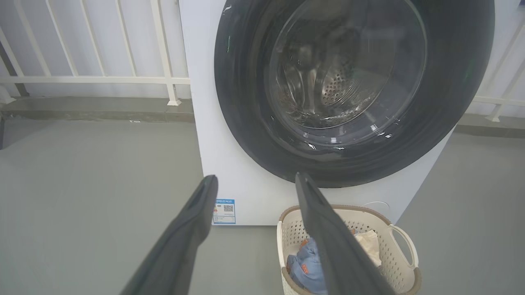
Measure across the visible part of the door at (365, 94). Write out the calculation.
True span ≈ 49.2 cm
Edge pixels: (217, 94), (475, 94)
Span in the image = 475 - 217 = 258 px
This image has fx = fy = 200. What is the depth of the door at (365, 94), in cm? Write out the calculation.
Distance from the camera = focal length * true span / span in the image = 200 * 49.2 / 258 = 38.1 cm
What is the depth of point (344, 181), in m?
0.484
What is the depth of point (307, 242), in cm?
54.2
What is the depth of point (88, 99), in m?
1.323
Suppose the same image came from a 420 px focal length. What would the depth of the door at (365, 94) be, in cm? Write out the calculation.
Distance from the camera = focal length * true span / span in the image = 420 * 49.2 / 258 = 80.1 cm
